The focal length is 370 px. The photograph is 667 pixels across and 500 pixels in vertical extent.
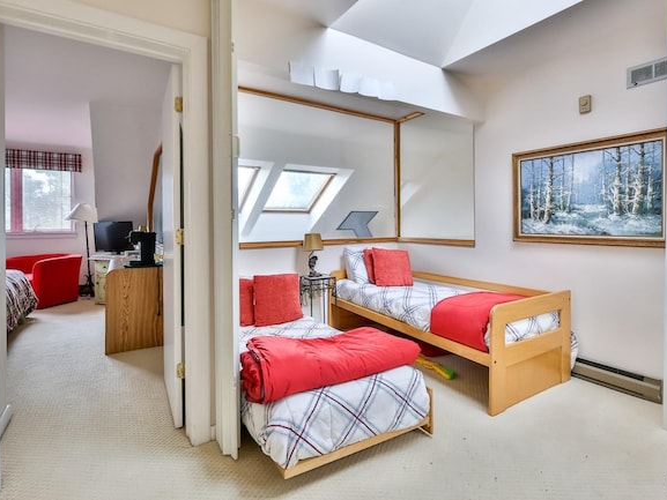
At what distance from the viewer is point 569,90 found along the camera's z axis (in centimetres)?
271

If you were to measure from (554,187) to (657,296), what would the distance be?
996 mm

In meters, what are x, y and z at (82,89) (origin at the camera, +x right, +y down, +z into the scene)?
(-2.17, -1.39, 3.20)

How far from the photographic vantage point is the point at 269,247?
11.2 feet

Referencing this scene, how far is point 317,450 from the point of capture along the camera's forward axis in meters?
1.52

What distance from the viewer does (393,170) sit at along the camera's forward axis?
13.8ft

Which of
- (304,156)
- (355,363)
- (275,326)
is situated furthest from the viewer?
(304,156)

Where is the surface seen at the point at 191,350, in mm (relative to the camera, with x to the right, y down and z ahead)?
(-695, 493, 1802)

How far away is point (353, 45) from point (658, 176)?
7.16 feet

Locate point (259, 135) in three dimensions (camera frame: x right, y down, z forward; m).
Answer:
(-0.65, -1.02, 3.26)

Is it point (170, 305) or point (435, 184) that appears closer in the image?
point (170, 305)

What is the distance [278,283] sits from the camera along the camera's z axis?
2.66 m

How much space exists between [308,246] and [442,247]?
4.73ft

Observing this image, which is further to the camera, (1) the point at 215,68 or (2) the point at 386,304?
(2) the point at 386,304

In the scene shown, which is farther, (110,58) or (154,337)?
(154,337)

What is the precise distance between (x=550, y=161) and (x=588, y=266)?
2.79ft

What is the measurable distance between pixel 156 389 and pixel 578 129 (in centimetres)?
350

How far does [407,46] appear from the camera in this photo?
276 cm

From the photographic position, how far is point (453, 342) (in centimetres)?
239

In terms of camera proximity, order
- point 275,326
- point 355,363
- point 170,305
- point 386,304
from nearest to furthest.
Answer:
1. point 355,363
2. point 170,305
3. point 275,326
4. point 386,304

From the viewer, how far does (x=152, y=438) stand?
1.89m

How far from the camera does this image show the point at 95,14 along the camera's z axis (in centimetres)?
152

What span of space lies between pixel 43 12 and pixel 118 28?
0.25 meters
